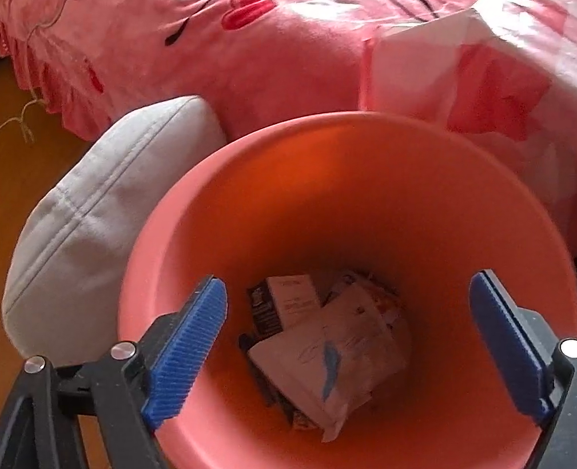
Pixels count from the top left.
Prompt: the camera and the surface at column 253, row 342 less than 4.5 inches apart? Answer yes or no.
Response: No.

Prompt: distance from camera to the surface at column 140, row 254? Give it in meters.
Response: That's 0.147 meters.

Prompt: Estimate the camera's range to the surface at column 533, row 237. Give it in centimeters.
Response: The surface at column 533, row 237 sits about 16.0 centimeters away.

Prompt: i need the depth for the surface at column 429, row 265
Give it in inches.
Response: Roughly 10.5 inches.

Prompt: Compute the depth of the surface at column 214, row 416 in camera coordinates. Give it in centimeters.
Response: Maybe 17.0 centimeters.

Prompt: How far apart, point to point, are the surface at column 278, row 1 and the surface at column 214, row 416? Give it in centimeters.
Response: Around 33.1 centimeters, point to point.

